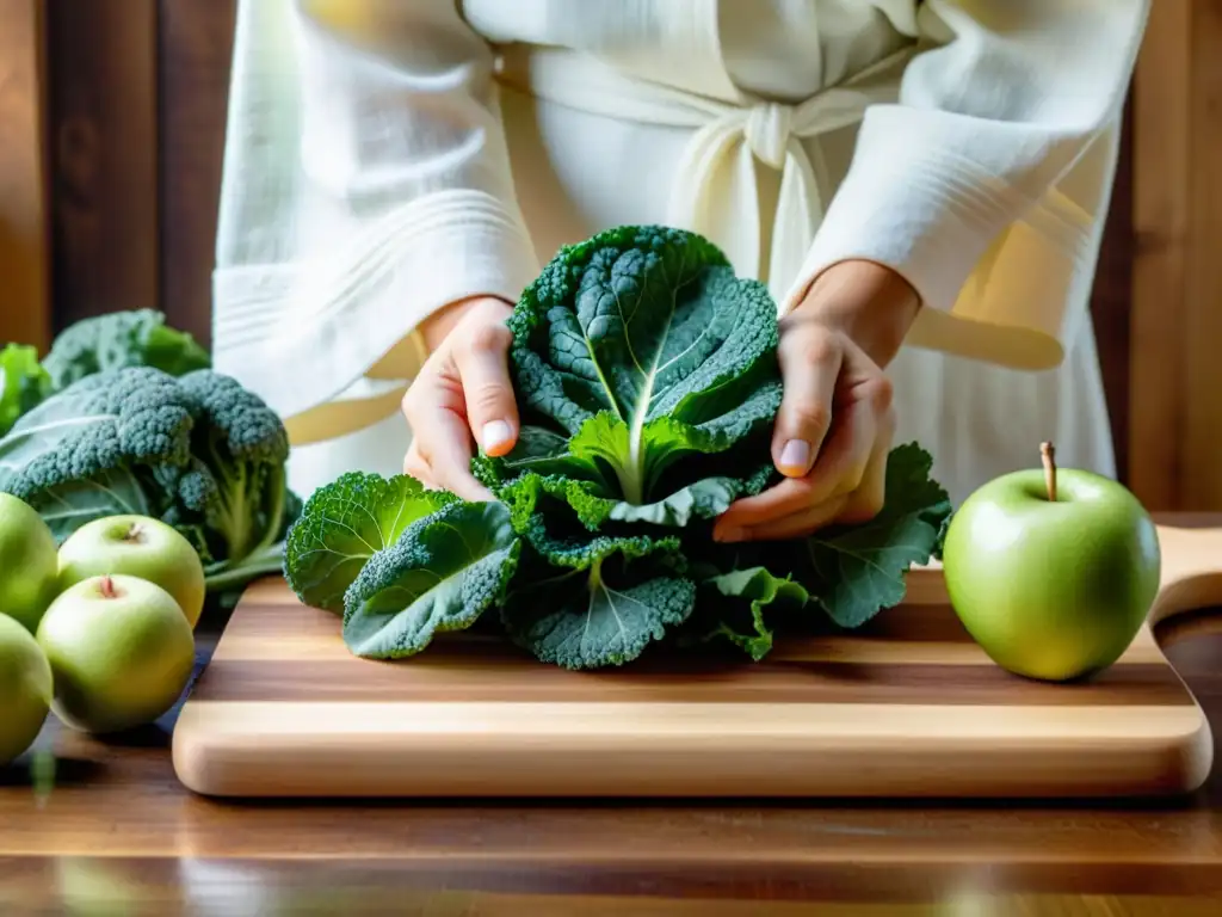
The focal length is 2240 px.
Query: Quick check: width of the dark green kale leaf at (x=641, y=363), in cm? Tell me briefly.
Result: Probably around 11.4 cm.
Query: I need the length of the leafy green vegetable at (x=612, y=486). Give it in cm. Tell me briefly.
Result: That's around 25.9 cm.
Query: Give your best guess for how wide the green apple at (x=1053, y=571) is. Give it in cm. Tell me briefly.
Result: 8.2 cm
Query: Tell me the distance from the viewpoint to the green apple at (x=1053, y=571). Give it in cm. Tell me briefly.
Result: It's roughly 84.1 cm from the lens.
